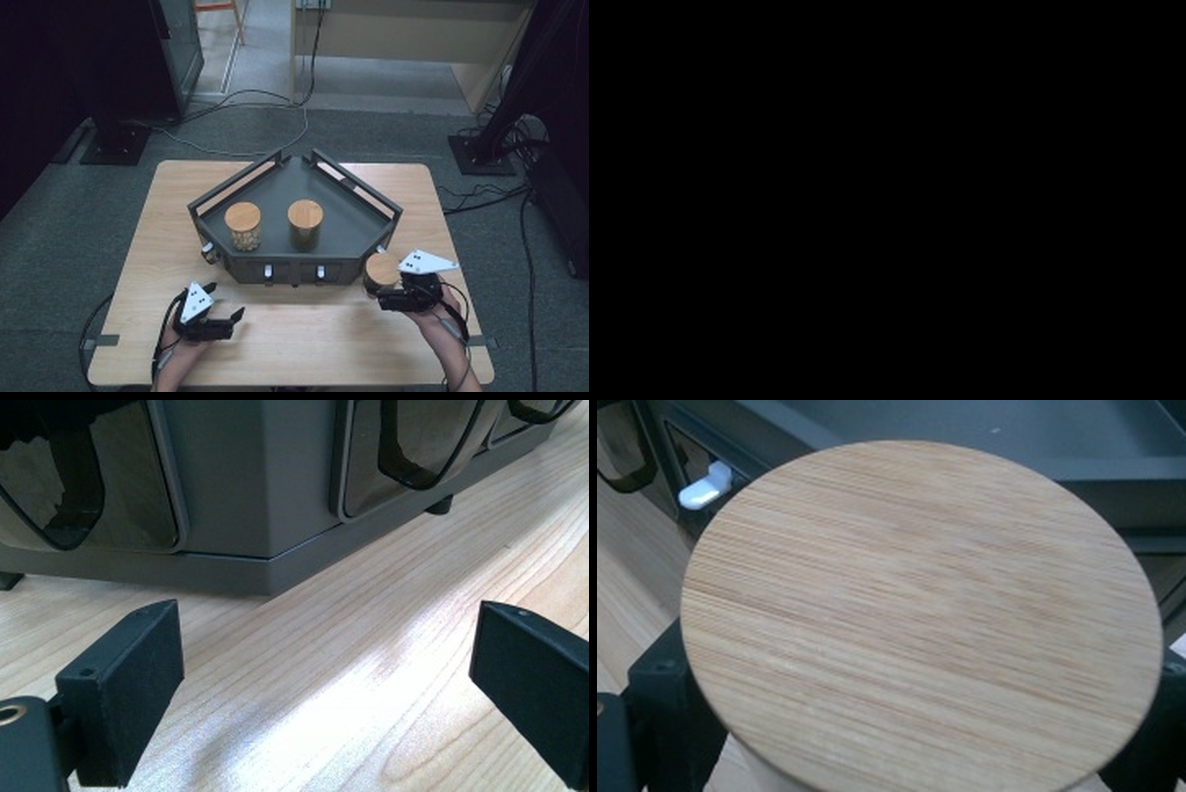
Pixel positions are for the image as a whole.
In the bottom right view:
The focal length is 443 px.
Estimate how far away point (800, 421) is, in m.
0.136
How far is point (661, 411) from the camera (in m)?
0.195
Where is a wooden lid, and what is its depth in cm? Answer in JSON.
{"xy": [921, 622], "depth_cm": 7.1}
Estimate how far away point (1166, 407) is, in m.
0.177
